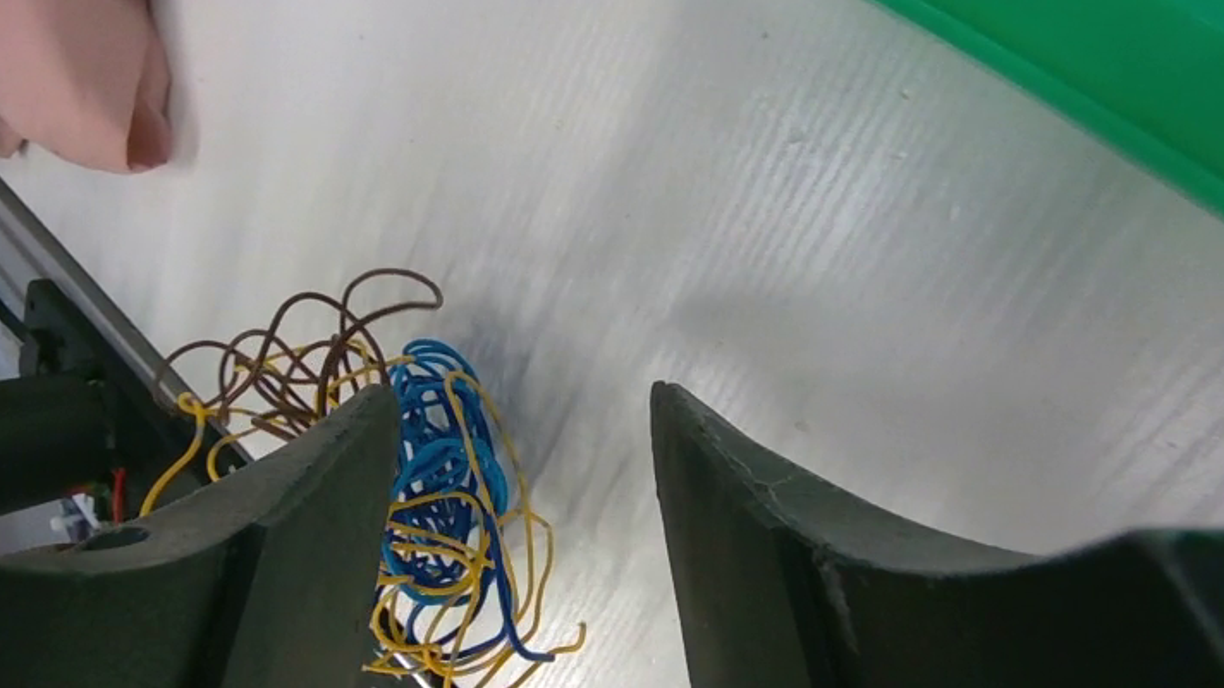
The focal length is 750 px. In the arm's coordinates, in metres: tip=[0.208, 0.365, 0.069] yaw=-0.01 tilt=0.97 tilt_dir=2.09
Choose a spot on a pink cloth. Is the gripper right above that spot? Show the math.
Pink cloth: at (2, 47)
Spot straight below the gripper: (656, 358)
Offset right in the image ≈ -0.263 m
Offset up in the image ≈ 0.109 m
Image right, in the arm's axes = (cos(yaw), sin(yaw)) = (cos(-0.01), sin(-0.01)) = (1.000, -0.010)
Image up, in the arm's axes = (-sin(yaw), cos(yaw)) = (0.010, 1.000)
Move = offset right × image right + offset up × image up = -0.263 × (1.000, -0.010) + 0.109 × (0.010, 1.000) = (-0.262, 0.112) m
New position = tip + move = (0.208, 0.365) + (-0.262, 0.112) = (-0.054, 0.477) m
Length of the move = √((-0.262)² + 0.112²) = 0.285 m
Lined up (within 0.02 m)? 0.285 ≥ 0.02, so no
